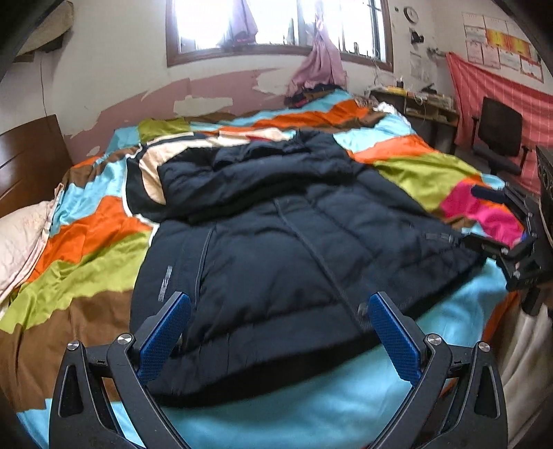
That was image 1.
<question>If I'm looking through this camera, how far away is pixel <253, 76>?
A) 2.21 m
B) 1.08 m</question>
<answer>B</answer>
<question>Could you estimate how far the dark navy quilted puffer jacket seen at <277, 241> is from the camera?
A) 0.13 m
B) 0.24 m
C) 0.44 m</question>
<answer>B</answer>
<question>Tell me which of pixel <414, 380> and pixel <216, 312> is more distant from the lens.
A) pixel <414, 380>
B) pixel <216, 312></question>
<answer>B</answer>
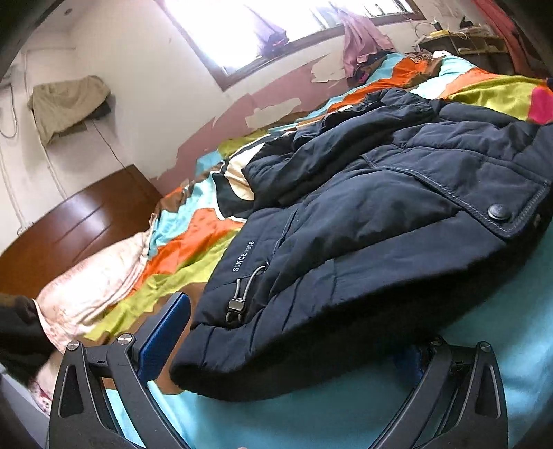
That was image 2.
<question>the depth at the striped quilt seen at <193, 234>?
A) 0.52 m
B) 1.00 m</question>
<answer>A</answer>
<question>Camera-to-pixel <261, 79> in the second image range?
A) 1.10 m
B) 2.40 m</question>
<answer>A</answer>
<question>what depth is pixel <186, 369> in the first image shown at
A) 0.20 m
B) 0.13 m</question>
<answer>B</answer>
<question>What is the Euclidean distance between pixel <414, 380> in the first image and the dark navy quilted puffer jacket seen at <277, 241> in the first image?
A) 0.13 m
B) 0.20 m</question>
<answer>B</answer>
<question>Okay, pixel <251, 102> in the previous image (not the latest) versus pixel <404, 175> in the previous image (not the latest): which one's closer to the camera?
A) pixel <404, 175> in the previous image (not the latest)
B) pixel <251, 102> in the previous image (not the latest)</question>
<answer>A</answer>
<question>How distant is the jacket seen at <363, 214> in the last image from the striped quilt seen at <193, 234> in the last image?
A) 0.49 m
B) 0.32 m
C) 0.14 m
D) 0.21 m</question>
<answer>A</answer>
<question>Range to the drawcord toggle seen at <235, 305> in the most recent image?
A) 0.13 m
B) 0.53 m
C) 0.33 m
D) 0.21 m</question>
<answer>A</answer>
